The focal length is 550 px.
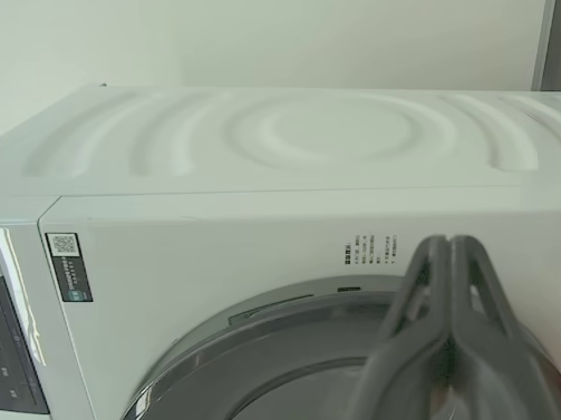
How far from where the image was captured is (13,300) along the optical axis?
0.417 meters

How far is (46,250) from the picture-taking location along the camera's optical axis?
0.394 meters

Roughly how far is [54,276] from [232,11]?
516 mm

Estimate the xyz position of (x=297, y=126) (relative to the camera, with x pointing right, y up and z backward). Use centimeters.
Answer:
(1.5, 7.5, -50.9)

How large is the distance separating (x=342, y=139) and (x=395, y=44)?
0.401 metres

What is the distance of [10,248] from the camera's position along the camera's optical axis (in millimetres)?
398

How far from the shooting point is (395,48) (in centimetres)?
81.6

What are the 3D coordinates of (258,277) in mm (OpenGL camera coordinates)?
(-14, -45, -384)

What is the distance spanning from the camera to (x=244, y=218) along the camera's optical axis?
371mm

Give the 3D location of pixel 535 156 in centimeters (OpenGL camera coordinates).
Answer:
(21.3, 4.6, -43.6)

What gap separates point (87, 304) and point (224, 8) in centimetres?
52.1

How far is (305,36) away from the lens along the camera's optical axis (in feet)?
2.681

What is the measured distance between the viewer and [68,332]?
421 mm

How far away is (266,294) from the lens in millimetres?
383

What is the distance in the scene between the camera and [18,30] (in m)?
0.843
